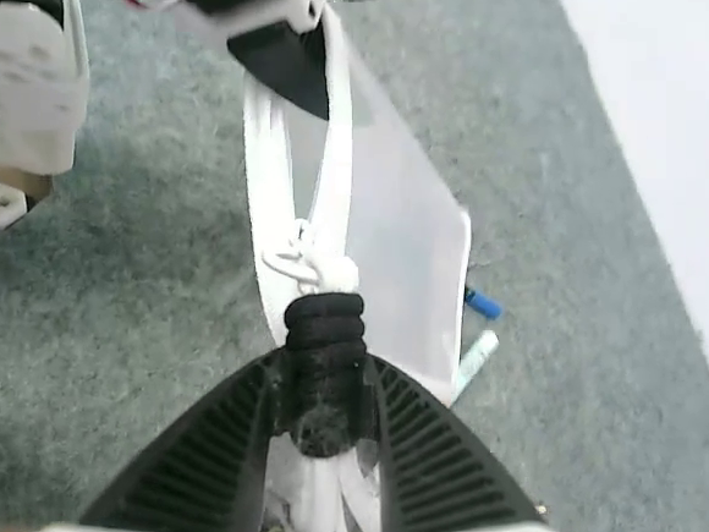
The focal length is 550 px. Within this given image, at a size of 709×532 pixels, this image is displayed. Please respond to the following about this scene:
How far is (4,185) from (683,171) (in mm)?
543

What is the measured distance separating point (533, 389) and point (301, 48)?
0.29 m

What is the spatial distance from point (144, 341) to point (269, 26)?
0.17 m

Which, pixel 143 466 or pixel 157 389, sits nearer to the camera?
pixel 143 466

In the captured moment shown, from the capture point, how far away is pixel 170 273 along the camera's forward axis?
29.6 centimetres

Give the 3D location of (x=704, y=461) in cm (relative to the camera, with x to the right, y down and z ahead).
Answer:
(29.0, 16.2, 44.9)

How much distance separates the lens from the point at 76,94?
217 millimetres

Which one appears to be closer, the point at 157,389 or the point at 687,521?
the point at 157,389

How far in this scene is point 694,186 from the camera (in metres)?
0.51

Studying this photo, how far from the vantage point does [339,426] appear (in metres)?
0.13

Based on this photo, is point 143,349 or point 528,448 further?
point 528,448

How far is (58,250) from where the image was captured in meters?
0.28

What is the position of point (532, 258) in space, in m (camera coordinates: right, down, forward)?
(0.136, -0.006, 0.421)

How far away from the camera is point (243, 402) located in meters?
0.11

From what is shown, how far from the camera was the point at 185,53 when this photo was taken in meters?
0.34

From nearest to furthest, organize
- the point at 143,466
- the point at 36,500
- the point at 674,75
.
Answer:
the point at 143,466 < the point at 36,500 < the point at 674,75

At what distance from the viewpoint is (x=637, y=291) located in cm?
47.5

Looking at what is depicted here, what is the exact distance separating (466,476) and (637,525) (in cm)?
37.8

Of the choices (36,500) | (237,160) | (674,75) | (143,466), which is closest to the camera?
(143,466)

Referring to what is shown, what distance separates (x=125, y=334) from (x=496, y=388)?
0.762 feet

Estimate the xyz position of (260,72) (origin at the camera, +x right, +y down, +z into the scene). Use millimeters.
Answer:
(-31, -64, 185)

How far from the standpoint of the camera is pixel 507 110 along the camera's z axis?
46.3 centimetres
